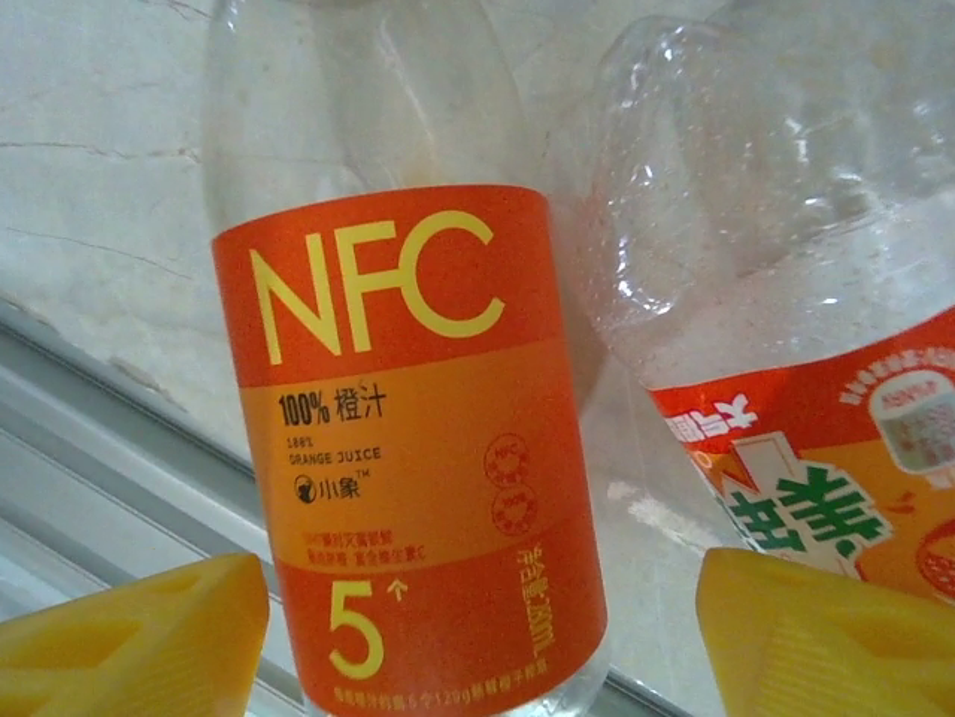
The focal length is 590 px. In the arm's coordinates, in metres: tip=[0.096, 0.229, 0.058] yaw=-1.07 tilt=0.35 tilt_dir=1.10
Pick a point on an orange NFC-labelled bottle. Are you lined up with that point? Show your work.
Orange NFC-labelled bottle: pixel (418, 448)
Going straight down, the gripper lands at: (479, 582)
Error right in the image ≈ -0.007 m
Error up in the image ≈ 0.025 m
Image right, in the arm's axes = (cos(yaw), sin(yaw)) = (cos(-1.07), sin(-1.07)) = (0.480, -0.877)
Image up, in the arm's axes = (-sin(yaw), cos(yaw)) = (0.877, 0.480)
Move = error right × image right + error up × image up = -0.007 × (0.480, -0.877) + 0.025 × (0.877, 0.480) = (0.019, 0.018) m
New position = tip + move = (0.096, 0.229) + (0.019, 0.018) = (0.115, 0.247) m
Length of the move = √(0.019² + 0.018²) = 0.026 m
Lined up (within 0.02 m)? 0.026 ≥ 0.02, so no
